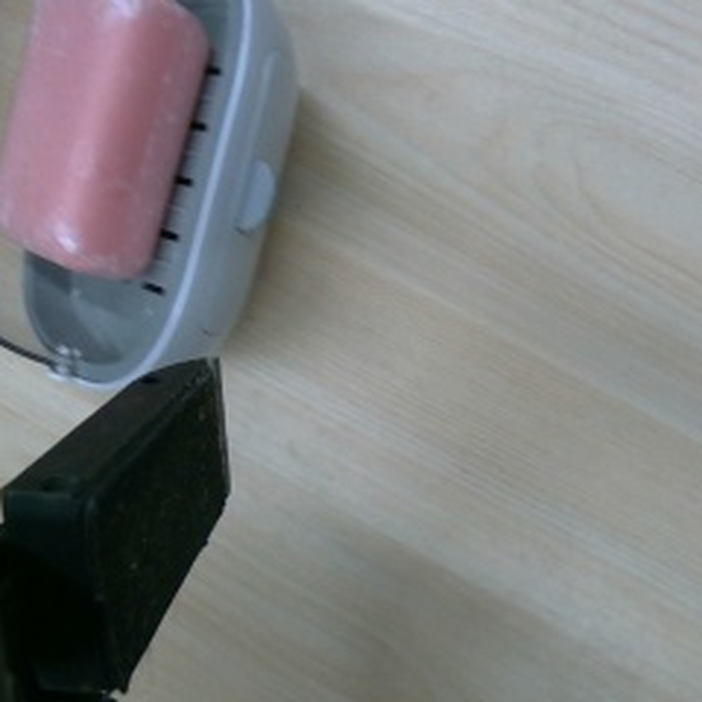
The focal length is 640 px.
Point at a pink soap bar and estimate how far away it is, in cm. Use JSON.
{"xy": [118, 51], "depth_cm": 16.3}
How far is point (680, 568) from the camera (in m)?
0.22
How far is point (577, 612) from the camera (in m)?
0.22
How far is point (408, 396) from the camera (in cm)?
22.5
